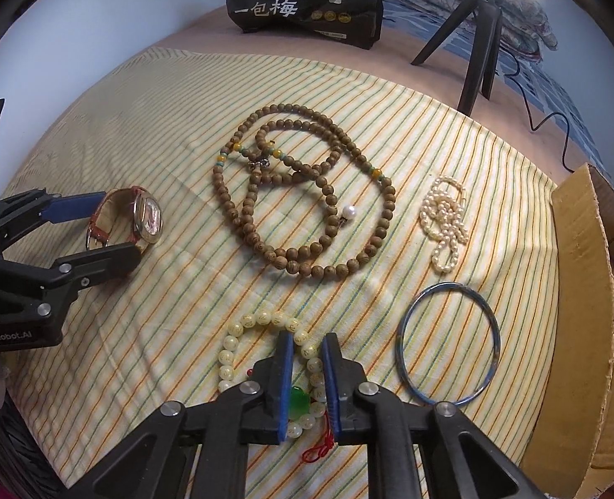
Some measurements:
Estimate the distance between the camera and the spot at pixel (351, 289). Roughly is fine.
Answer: 13 cm
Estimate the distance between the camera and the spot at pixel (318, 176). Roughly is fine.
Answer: 15 cm
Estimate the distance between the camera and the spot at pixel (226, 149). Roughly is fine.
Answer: 16 cm
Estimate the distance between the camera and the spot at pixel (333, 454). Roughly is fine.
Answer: 9 cm
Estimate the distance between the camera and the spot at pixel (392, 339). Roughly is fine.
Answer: 12 cm
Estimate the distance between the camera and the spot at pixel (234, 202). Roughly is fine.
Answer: 15 cm
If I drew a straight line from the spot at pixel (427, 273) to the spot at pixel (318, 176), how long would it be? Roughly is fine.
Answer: 8 cm
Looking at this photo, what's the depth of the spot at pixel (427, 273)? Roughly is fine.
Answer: 13 cm
